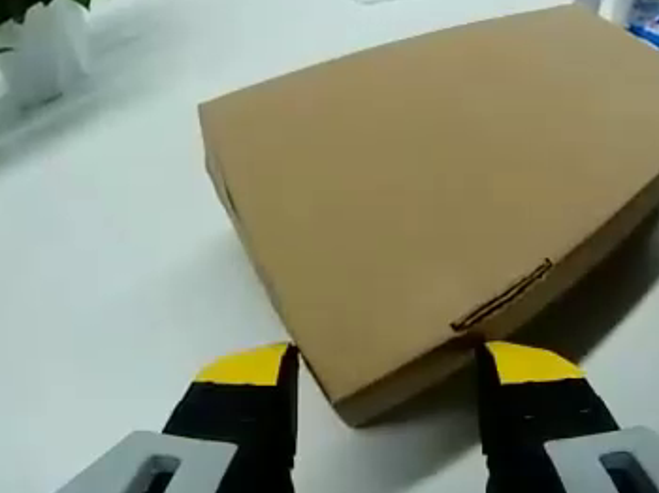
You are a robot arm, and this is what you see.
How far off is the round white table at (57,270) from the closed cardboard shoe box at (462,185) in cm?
28.0 cm
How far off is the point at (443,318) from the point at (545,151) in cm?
8.2 cm
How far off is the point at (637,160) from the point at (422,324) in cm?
11.7 cm
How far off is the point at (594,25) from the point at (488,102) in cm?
14.0 cm
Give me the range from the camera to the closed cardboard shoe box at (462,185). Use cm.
13.1 cm
